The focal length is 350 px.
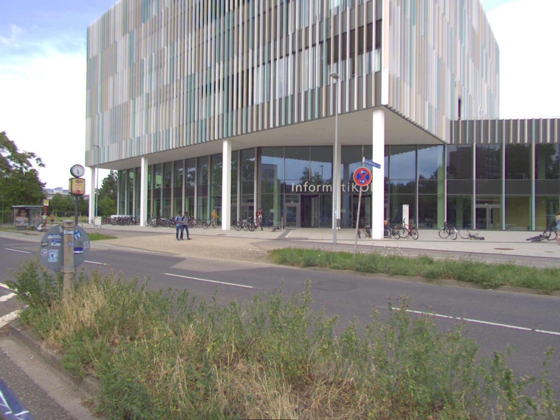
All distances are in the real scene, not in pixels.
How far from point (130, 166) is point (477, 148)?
41650 mm

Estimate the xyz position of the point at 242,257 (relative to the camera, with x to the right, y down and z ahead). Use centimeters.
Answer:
(-148, 180, 1370)

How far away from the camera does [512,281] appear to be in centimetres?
830

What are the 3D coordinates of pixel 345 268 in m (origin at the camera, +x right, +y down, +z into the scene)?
(1.93, 1.69, 10.35)

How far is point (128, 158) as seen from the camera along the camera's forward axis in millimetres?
41686

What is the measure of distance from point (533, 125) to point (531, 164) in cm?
336

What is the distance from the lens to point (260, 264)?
1192 centimetres

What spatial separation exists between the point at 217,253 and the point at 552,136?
33.1 meters

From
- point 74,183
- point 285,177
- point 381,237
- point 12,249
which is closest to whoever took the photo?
point 12,249

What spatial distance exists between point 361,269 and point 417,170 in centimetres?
2573

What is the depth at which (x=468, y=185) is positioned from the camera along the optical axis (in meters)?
32.7

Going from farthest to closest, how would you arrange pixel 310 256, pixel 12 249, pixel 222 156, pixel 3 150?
pixel 3 150 → pixel 222 156 → pixel 12 249 → pixel 310 256

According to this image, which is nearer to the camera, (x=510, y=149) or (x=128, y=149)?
(x=510, y=149)

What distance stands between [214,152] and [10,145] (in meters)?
33.5

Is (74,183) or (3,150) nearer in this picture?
(74,183)

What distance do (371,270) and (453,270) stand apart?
2.03 m

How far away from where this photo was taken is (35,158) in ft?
162

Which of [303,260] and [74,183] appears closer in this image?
[303,260]

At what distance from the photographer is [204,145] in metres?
33.4

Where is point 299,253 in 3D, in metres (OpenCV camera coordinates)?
(0.64, 1.40, 11.57)

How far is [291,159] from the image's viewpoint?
41556mm

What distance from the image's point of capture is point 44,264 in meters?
11.0

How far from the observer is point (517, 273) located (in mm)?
8459
